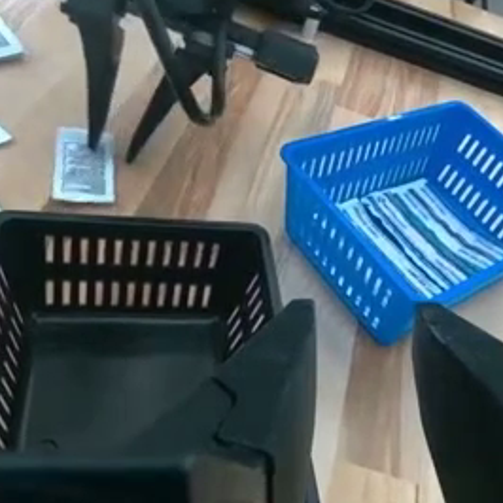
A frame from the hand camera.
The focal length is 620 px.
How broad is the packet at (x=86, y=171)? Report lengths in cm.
3 centimetres
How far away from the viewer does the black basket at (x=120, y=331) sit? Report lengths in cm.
28 centimetres
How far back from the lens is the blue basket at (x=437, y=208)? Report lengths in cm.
40 centimetres
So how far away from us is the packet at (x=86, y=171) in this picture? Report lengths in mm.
345 millimetres
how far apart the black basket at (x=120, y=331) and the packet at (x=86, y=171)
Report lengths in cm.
11 centimetres
